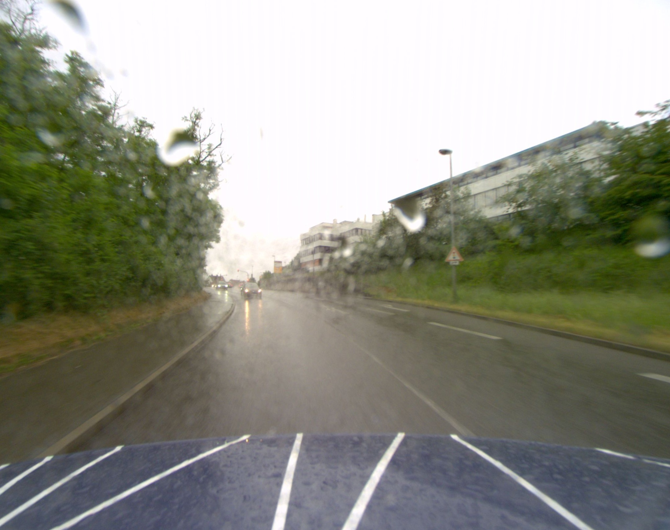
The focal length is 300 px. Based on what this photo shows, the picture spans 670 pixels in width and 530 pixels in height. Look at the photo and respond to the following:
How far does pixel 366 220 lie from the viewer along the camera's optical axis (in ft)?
238

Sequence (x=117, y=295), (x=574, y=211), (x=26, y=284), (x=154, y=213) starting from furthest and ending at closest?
(x=574, y=211), (x=154, y=213), (x=117, y=295), (x=26, y=284)

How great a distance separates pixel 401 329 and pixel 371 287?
1867 cm

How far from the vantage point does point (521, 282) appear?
14.5 meters

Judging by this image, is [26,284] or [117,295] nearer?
[26,284]

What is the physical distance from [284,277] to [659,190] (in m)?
49.4

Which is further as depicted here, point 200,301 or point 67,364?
point 200,301

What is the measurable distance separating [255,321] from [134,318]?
454cm

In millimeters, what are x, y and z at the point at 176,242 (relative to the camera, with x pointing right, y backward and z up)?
(-9186, -16402, 1319)

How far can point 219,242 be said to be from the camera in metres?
32.4

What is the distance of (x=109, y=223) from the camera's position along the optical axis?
10276 millimetres

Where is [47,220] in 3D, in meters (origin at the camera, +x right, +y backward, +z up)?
(-6.70, -6.28, 1.04)

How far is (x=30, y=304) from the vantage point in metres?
5.28

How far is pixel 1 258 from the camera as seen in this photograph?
16.8ft

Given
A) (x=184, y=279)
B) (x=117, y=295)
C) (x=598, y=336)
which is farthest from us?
(x=184, y=279)

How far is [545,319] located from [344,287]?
22034mm

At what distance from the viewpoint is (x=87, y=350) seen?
238 inches

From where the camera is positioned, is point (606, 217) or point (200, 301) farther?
point (200, 301)

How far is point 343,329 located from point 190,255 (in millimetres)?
15451

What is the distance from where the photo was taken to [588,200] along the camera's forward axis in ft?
57.9

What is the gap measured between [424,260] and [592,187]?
11485 millimetres

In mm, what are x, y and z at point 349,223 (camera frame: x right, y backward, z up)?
(2836, -73230, 9661)

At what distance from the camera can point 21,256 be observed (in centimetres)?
517
